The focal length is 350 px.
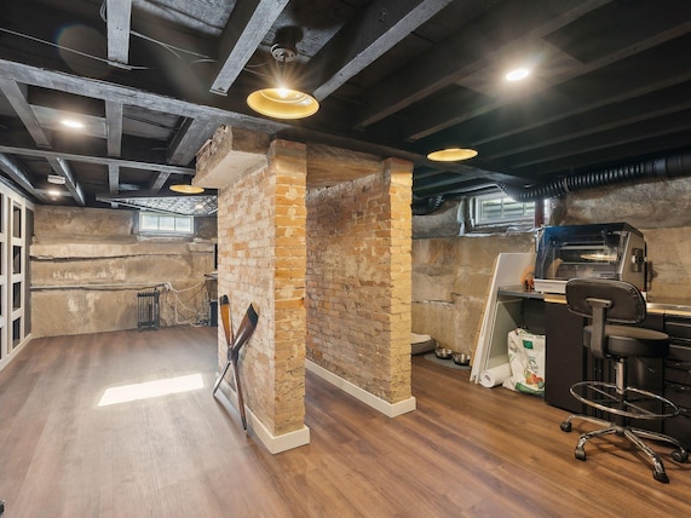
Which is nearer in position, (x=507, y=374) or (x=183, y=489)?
(x=183, y=489)

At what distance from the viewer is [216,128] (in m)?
2.66

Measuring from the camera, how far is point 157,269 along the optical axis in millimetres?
7087

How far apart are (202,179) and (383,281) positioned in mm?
1939

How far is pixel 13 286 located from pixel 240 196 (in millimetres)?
4773

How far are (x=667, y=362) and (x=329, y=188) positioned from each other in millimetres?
3203

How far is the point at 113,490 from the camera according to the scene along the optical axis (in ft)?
6.85

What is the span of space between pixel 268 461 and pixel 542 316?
344cm

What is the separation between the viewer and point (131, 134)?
3282mm

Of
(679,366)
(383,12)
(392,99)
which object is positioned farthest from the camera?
(679,366)

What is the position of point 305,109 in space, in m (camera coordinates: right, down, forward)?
(-0.24, -0.88, 2.09)

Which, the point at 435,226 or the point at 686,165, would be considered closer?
the point at 686,165

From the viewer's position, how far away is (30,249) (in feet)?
19.6

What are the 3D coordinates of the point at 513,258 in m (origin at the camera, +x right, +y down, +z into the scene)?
(1.94, -0.01, 4.14)

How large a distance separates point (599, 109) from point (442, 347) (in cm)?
331

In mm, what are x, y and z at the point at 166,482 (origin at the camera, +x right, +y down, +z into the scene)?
(-1122, 1397, 2176)

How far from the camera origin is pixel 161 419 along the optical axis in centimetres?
301

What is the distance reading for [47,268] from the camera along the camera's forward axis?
242 inches

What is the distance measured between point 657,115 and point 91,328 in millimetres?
8259

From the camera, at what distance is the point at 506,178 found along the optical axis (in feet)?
13.2

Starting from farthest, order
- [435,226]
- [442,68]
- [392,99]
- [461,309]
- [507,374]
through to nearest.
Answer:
1. [435,226]
2. [461,309]
3. [507,374]
4. [392,99]
5. [442,68]

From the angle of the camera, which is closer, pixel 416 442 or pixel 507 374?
pixel 416 442

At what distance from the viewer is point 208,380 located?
3955 millimetres
